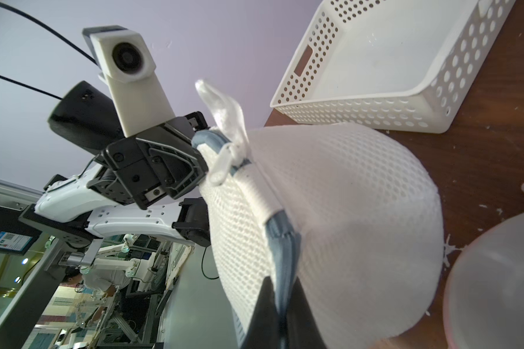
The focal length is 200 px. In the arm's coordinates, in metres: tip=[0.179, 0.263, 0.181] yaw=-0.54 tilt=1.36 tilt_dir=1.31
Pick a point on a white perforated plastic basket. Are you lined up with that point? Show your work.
White perforated plastic basket: at (387, 61)
Where the gripper would land if lowered straight down: (425, 327)
Offset right in the picture ≈ 0.108 m, after correcting for the viewing angle (in raw pixels, the point is left of the landing spot)
Offset up in the picture ≈ 0.322 m
Picture right, in the arm's axes = (cos(yaw), sin(yaw)) = (cos(-0.54), sin(-0.54)) = (0.858, -0.514)
Picture up, in the arm's axes = (-sin(yaw), cos(yaw)) = (0.514, 0.858)
Move = offset right × picture right + offset up × picture up = 0.108 × (0.858, -0.514) + 0.322 × (0.514, 0.858) = (0.258, 0.221) m
New position = tip + move = (0.179, 0.263) + (0.258, 0.221) = (0.437, 0.484) m
Distance to move = √(0.258² + 0.221²) = 0.340 m
Lined up (within 0.02 m)? 0.340 ≥ 0.02, so no
